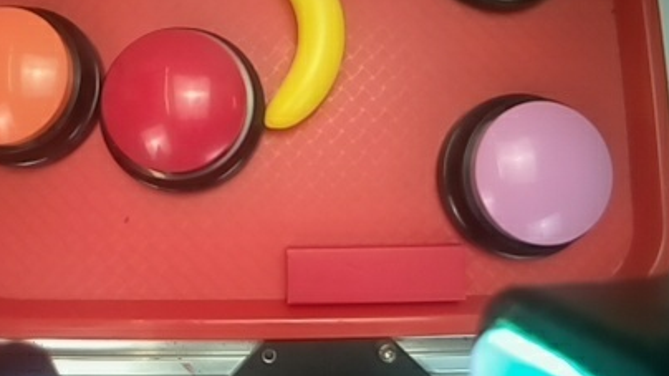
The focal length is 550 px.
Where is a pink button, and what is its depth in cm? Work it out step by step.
Position in the image: (540, 161)
Opposite edges: (542, 101), (542, 245)
Span in the image = 245 - 101 = 144 px
True span ≈ 7.0 cm
Distance = focal length * true span / span in the image = 550 * 7.0 / 144 = 26.7 cm
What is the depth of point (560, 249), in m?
0.274
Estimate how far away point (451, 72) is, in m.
0.299
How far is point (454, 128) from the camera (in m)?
0.290
